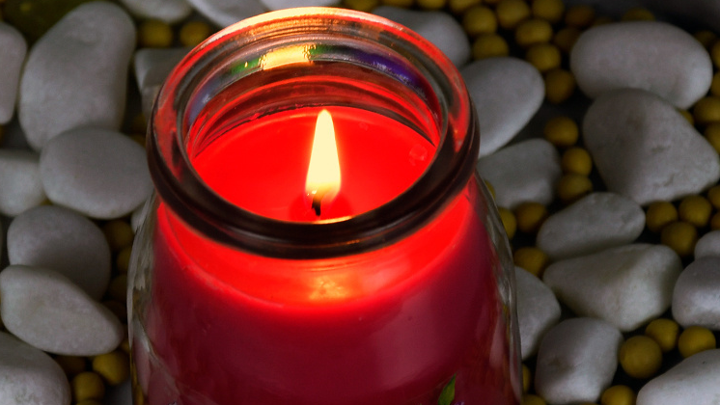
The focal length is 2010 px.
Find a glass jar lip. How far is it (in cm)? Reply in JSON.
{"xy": [309, 50], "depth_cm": 33.4}
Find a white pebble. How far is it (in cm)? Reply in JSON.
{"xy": [76, 72], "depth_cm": 42.3}
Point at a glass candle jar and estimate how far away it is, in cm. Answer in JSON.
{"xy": [318, 286], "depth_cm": 31.4}
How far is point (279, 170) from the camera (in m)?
0.339
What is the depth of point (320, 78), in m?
0.339
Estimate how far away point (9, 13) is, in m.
0.444
